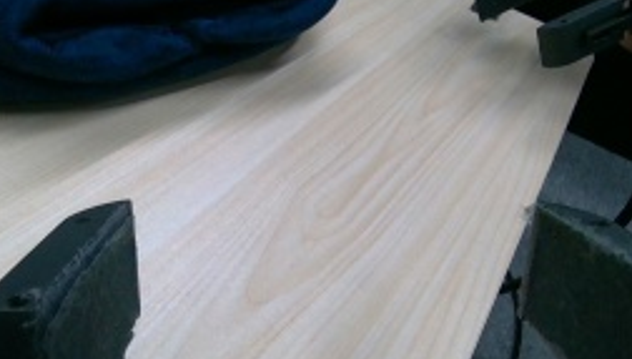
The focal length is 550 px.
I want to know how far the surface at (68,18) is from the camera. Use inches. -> Approximately 7.6 in.
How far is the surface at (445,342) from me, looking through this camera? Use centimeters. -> 18.5 cm or so.
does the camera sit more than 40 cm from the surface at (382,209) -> No
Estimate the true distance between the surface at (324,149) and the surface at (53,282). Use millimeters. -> Roughly 187 mm.
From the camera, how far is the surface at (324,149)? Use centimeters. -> Close to 24.5 cm.
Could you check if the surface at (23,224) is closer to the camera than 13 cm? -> No
